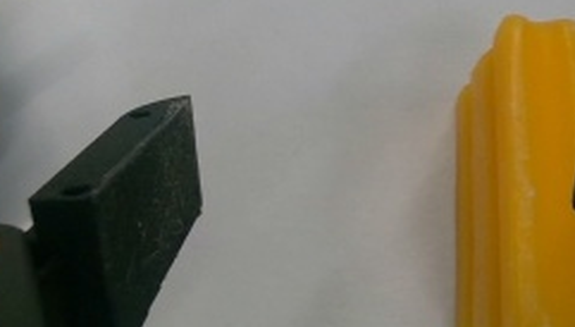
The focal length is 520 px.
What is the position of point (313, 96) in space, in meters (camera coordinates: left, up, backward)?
(-0.013, 0.030, -0.234)

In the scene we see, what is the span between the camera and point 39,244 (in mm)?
78

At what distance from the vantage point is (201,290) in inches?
8.33

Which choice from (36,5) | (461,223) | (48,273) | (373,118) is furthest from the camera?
(36,5)

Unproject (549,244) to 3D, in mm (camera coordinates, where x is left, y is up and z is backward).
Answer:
(-75, -23, -140)

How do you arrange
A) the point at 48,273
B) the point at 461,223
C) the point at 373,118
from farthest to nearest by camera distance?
the point at 373,118 → the point at 461,223 → the point at 48,273

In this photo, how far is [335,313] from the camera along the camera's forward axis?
20.4cm

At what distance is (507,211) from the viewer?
150 mm

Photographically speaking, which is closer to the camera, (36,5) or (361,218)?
(361,218)

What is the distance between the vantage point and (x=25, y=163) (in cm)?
23.5

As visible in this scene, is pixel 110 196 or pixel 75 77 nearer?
pixel 110 196

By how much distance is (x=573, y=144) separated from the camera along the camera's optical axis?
14.7 cm

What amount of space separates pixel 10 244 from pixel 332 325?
148mm

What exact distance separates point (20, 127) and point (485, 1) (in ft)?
0.73

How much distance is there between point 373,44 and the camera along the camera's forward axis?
0.24m

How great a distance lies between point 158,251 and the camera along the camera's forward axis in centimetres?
9.3

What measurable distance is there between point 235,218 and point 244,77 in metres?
0.07

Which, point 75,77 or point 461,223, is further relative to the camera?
point 75,77

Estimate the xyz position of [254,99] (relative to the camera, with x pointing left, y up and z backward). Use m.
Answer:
(0.014, 0.029, -0.236)

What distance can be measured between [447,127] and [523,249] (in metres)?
0.09

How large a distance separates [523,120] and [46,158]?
19.3 centimetres

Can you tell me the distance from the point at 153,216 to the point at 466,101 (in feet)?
0.52

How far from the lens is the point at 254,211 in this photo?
22.0cm
